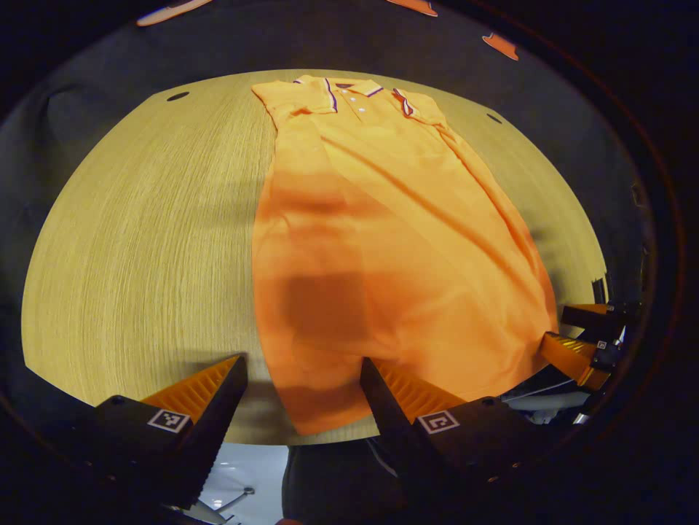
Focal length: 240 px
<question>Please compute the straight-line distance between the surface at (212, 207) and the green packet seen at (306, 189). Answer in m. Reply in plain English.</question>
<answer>I can't tell, because I don't see any green packet.</answer>
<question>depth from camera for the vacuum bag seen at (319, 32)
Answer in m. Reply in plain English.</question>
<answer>I'd need a view that shows the vacuum bag, and this one doesn't.</answer>
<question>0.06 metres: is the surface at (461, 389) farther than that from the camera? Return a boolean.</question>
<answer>True</answer>
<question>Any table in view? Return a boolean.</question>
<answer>True</answer>
